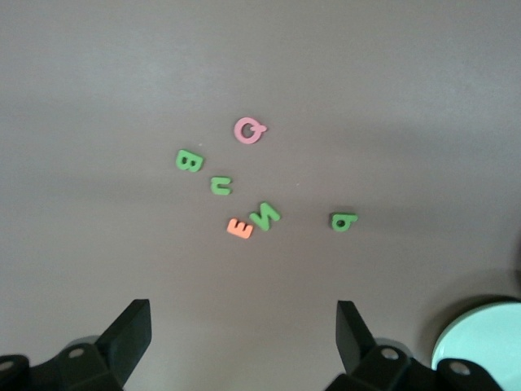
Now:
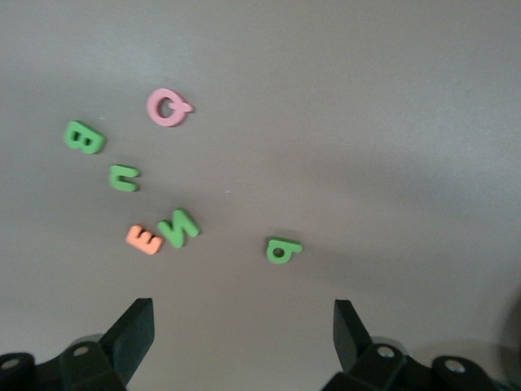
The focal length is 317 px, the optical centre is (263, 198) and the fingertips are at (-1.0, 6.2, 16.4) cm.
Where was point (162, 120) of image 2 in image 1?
[246, 140]
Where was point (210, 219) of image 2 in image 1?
[287, 206]
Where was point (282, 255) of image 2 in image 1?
[344, 225]
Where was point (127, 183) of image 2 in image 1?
[223, 189]
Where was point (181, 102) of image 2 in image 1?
[258, 125]
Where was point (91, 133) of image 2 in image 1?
[195, 157]
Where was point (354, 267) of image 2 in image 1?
[399, 226]
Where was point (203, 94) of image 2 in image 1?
[273, 117]
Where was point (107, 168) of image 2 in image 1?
[208, 180]
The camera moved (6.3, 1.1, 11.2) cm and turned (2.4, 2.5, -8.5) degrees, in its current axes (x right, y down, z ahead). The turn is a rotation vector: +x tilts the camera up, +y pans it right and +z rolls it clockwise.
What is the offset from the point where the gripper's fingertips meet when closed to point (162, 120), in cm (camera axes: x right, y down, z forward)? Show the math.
Match in image 1: (246, 140)
Lens distortion: small
Without the rotation = (246, 140) rotated by (-2.4, -2.5, 8.5) degrees = (240, 151)
Shift in x = 240 − 162 = 78 px
Pixels from centre = 240 − 263 = -23 px
Depth = (focal length × move right − pixels from centre × move ahead) ÷ shift = (317 × 6.3 − (-23) × 11.2) ÷ 78 = (1997.1 − (-257.6)) ÷ 78 = 2254.7 ÷ 78 = 28.9 cm
Right of the camera = (x − centre x) × depth ÷ focal length = (162 − 263) × 28.9 ÷ 317 = -9.2 cm
Down from the camera = (y − centre y) × depth ÷ focal length = (120 − 198) × 28.9 ÷ 317 = -7.1 cm
From the fingertips = (right, down, depth) − fingertips = (-9.2, -7.1, 28.9) − (-1.0, 6.2, 16.4) = (-8.2, -13.3, 12.5) cm
Between the fingers? no
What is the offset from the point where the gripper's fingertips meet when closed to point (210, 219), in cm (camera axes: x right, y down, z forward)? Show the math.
Match in image 1: (287, 206)
Lens distortion: small
Without the rotation = (287, 206) rotated by (-2.4, -2.5, 8.5) degrees = (271, 222)
Shift in x = 271 − 210 = 61 px
Pixels from centre = 271 − 263 = 8 px
Depth = (focal length × move right − pixels from centre × move ahead) ÷ shift = (317 × 6.3 − 8 × 11.2) ÷ 61 = (1997.1 − 89.6) ÷ 61 = 1907.5 ÷ 61 = 31.3 cm
Right of the camera = (x − centre x) × depth ÷ focal length = (210 − 263) × 31.3 ÷ 317 = -5.2 cm
Down from the camera = (y − centre y) × depth ÷ focal length = (219 − 198) × 31.3 ÷ 317 = 2.1 cm
From the fingertips = (right, down, depth) − fingertips = (-5.2, 2.1, 31.3) − (-1.0, 6.2, 16.4) = (-4.2, -4.1, 14.9) cm
Between the fingers? no
